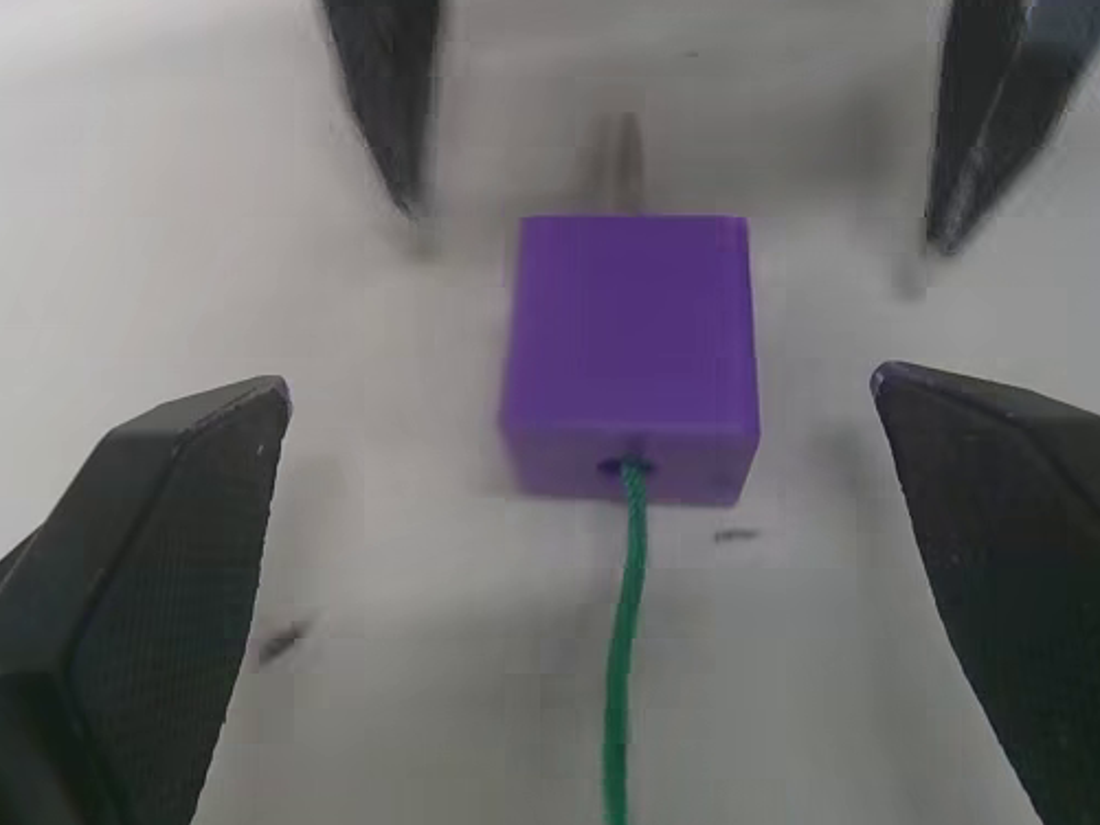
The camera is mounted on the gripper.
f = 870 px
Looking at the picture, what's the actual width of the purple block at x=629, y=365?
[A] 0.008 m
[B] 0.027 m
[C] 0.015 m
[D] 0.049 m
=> B
